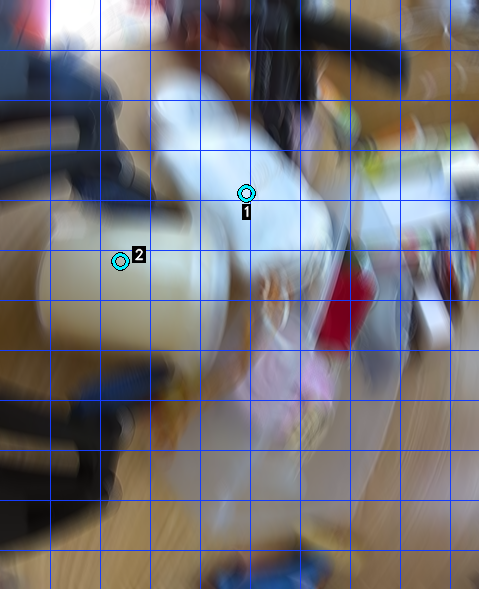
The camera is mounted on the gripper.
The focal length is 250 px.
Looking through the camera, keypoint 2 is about 74 mm away.
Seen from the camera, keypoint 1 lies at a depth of 107 mm.
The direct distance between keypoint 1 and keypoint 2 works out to 64 mm.
